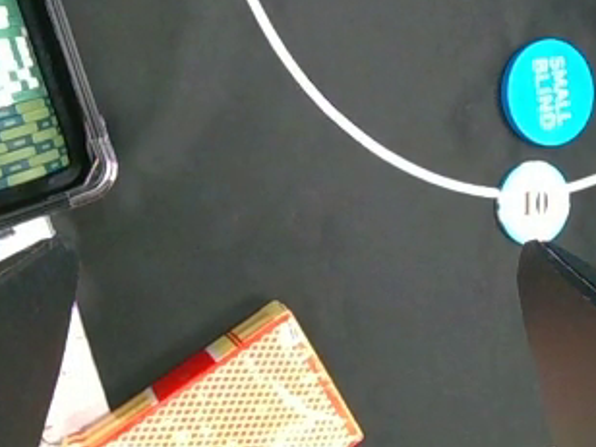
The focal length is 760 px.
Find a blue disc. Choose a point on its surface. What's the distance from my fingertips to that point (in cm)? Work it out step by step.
Where the fingertips would meet: pixel (295, 258), depth ≈ 14.9 cm
Blue disc: pixel (548, 80), depth ≈ 35.7 cm
Ahead = object depth − fingertip depth = 35.7 − 14.9 = 20.8 cm
Right of the fingertips ≈ 11.0 cm
Down from the fingertips ≈ -5.7 cm
Distance = √(ahead² + right² + down²) = √(20.8² + 11.0² + (-5.7)²) = 24.2 cm
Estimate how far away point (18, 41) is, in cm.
23.8
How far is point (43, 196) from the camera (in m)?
0.247
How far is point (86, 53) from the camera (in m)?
0.284
